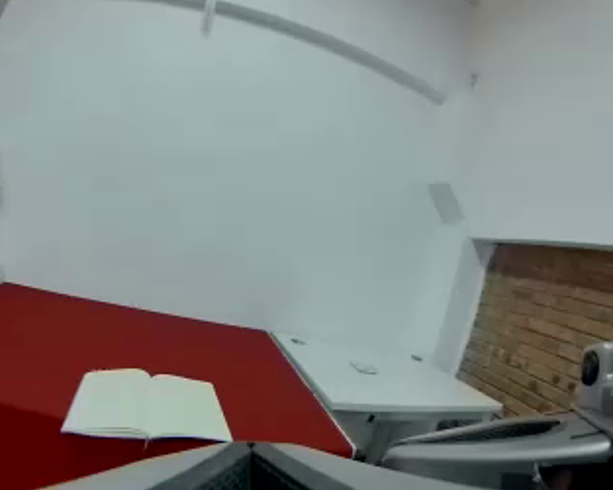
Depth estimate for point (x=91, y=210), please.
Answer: approx. 1.024m
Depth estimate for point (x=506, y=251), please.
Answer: approx. 1.438m
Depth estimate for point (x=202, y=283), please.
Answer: approx. 1.181m
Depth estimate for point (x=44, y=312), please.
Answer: approx. 0.730m
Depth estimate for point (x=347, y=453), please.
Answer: approx. 0.506m
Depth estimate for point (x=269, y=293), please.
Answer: approx. 1.277m
